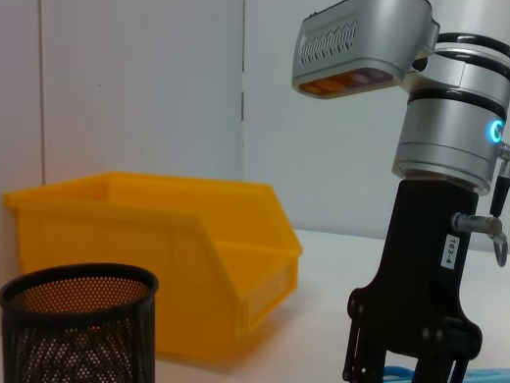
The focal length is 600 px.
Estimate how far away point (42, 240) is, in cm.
49.6
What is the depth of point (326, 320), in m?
0.56
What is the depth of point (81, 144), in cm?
58.9
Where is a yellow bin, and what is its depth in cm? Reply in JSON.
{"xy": [192, 252], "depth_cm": 44.7}
